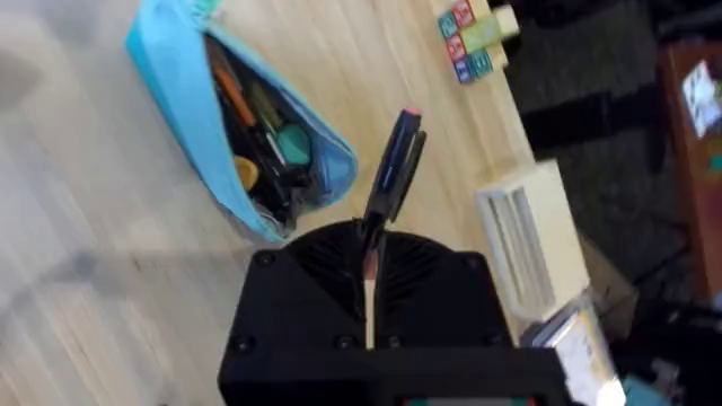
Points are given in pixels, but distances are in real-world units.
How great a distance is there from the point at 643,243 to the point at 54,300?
2.811m

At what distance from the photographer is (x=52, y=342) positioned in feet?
1.063

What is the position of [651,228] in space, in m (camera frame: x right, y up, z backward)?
(1.710, -0.192, -2.473)

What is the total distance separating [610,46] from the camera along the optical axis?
2.405 metres

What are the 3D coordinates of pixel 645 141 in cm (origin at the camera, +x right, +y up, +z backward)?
(169.8, 33.4, -250.5)

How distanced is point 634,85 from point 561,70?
738 millimetres

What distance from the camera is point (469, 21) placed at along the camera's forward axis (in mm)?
505

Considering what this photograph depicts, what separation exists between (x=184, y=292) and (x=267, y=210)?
0.105m

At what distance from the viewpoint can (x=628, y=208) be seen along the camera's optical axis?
7.746ft

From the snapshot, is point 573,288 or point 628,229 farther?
point 628,229

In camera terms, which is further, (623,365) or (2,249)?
(623,365)

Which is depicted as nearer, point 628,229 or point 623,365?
point 623,365

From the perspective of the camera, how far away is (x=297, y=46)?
0.444 metres

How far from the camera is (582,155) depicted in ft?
7.082

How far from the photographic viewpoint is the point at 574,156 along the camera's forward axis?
2119mm

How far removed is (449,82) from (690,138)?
0.947m

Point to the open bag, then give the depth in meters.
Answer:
(243, 135), 0.372 meters

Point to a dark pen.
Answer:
[397, 164]

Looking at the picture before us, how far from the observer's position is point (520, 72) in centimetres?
193.2
